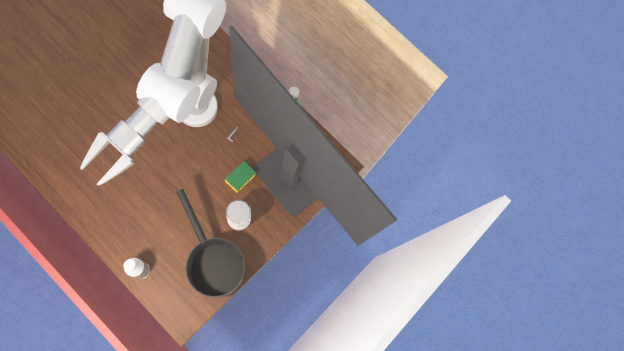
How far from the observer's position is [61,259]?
56.66 inches

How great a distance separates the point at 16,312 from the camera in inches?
81.61

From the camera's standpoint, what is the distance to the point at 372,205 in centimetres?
113.3

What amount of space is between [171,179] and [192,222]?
0.689 ft

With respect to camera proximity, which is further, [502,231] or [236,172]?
[502,231]

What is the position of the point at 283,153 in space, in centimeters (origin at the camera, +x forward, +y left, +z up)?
(147.5, 8.9, 6.9)

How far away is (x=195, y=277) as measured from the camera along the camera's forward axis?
1.458 metres

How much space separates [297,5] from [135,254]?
91.6 cm

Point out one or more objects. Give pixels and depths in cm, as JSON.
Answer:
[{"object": "can", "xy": [238, 214], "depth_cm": 142.3}, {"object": "pot", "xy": [211, 261], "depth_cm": 147.8}, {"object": "sponge", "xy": [240, 176], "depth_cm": 153.7}, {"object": "monitor", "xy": [302, 151], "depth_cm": 131.4}]

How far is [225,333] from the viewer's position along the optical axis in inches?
85.04

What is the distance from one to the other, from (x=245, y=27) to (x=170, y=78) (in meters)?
0.817

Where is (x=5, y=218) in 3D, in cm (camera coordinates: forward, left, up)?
(130.2, 83.7, -11.8)

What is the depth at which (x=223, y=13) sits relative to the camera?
4.013 feet

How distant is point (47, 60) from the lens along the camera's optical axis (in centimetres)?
159.8

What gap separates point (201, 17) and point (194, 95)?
0.615 ft

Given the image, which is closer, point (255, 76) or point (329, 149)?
point (329, 149)

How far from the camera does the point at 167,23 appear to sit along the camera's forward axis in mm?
1696

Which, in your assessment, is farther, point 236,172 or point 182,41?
point 236,172
